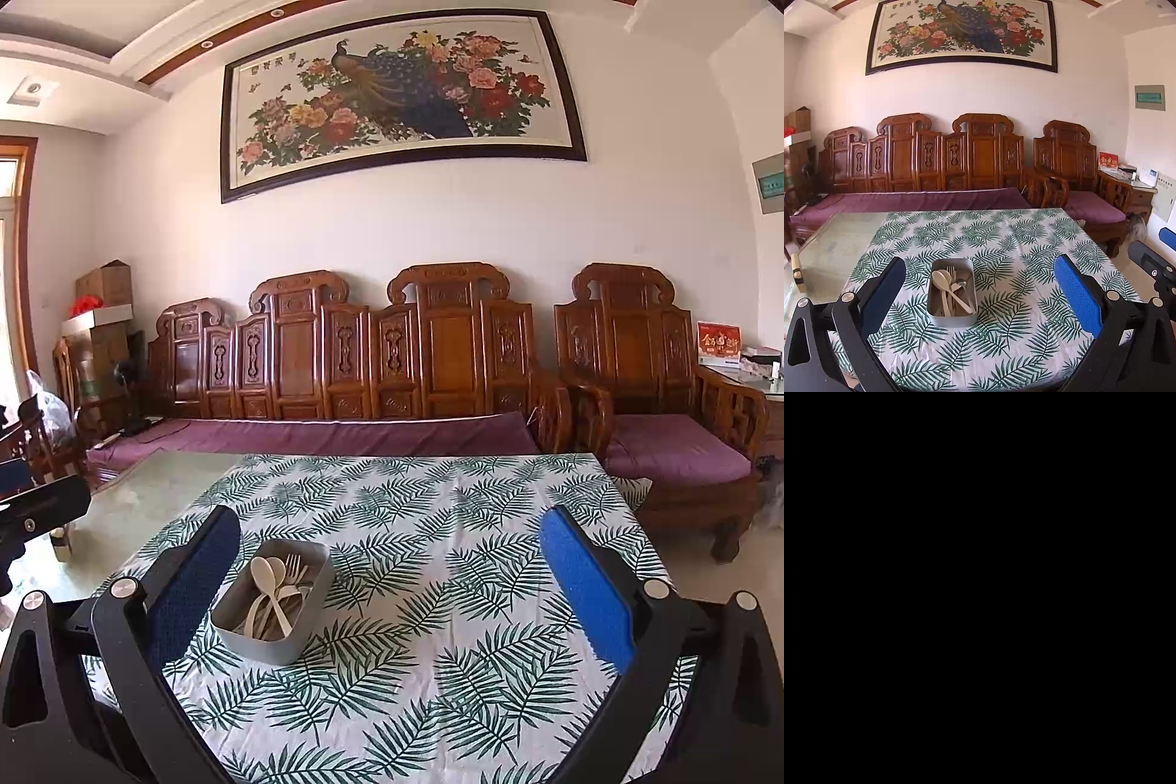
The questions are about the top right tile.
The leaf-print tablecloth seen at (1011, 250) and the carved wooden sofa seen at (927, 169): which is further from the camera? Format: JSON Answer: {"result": "carved wooden sofa"}
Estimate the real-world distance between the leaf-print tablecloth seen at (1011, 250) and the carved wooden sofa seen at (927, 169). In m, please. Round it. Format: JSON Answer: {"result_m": 1.1}
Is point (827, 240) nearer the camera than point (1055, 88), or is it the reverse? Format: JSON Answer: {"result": "point (827, 240)"}
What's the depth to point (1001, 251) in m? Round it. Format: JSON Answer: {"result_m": 0.7}
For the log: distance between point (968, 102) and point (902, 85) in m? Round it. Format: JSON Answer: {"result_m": 0.6}
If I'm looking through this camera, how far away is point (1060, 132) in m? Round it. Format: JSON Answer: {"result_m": 1.5}
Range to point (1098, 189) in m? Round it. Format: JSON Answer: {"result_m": 1.6}
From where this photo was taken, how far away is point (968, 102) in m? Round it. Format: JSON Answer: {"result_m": 1.5}
